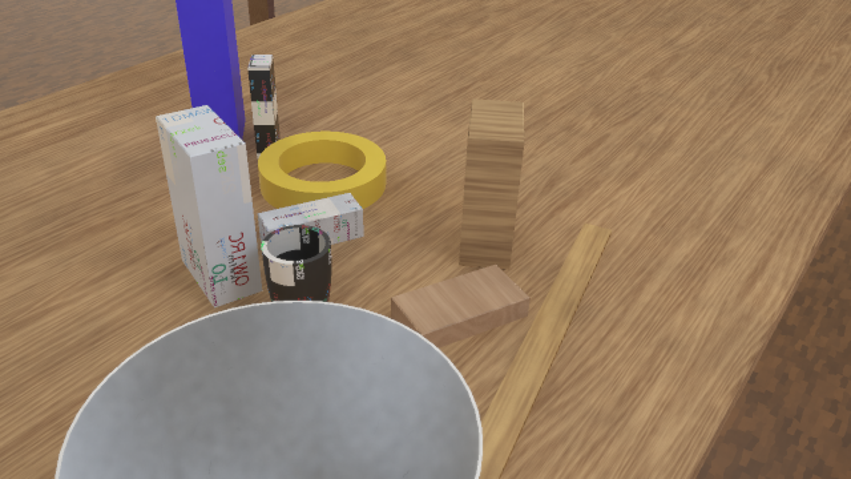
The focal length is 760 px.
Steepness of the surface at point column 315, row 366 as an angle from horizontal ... 85°
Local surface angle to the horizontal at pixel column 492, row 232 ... 90°
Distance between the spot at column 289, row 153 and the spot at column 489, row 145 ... 23.2cm
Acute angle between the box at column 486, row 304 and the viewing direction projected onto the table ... 60°
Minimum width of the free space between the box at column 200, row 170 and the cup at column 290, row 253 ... 1.4cm
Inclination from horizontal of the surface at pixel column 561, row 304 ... 0°
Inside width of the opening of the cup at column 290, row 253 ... 3.8cm
